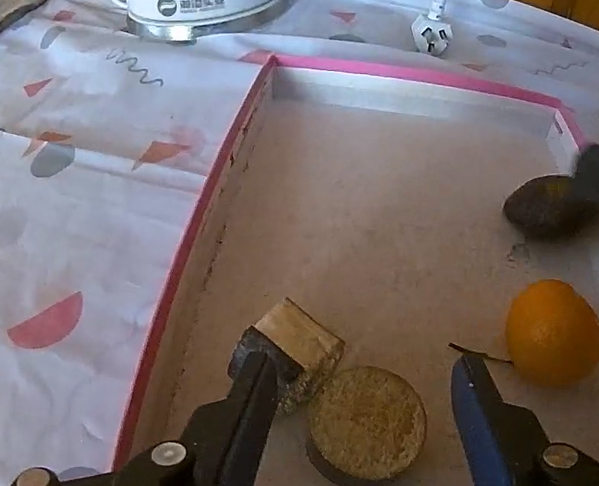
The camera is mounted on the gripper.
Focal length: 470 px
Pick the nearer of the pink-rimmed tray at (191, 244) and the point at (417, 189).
the pink-rimmed tray at (191, 244)
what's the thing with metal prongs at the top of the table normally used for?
plugging into a power outlet
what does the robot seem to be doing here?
it looks like it's reaching for one of the items in the shallow box, maybe the round brown piece.
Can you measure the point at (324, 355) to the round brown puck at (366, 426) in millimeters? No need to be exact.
26 mm
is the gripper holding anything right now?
no, its jaws look open and empty
